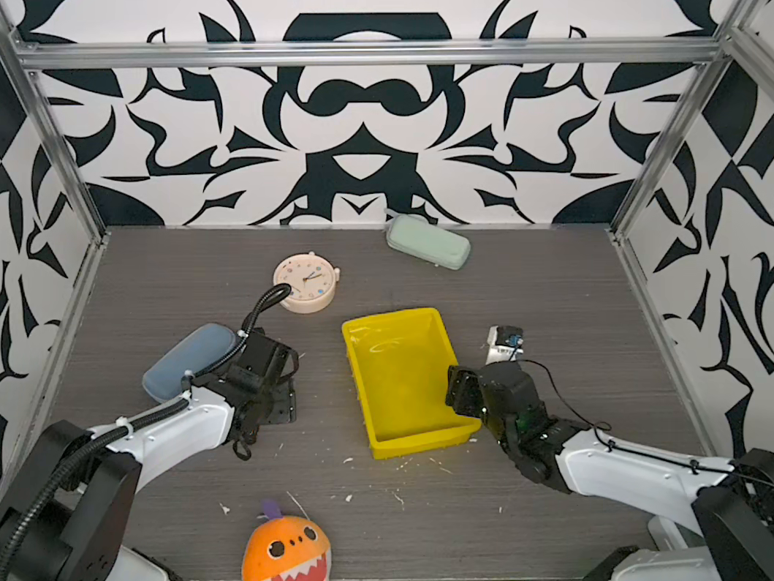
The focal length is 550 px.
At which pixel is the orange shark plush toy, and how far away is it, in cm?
(286, 562), 72.1 cm
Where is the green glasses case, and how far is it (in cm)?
(446, 249), 116.8 cm
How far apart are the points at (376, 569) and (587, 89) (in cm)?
90.8
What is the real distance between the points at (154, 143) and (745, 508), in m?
1.072
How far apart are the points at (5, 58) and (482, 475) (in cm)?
105.5
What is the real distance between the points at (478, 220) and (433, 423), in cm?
53.2
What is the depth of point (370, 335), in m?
1.033
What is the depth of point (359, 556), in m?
0.808
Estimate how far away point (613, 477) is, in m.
0.573
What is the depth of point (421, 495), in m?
0.872
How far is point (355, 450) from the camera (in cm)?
90.8
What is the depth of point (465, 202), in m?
1.234
